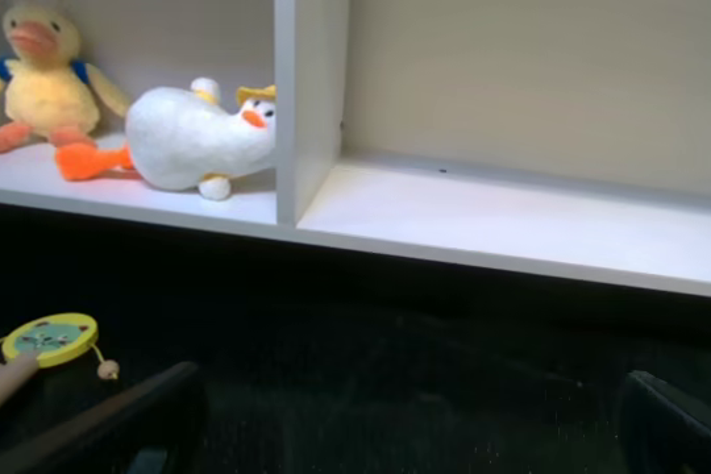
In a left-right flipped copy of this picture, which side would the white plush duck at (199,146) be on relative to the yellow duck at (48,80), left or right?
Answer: Left.
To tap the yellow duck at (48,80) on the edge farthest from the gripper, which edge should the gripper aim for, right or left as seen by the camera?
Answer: Left.
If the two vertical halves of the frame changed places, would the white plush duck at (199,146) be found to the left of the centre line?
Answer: No.
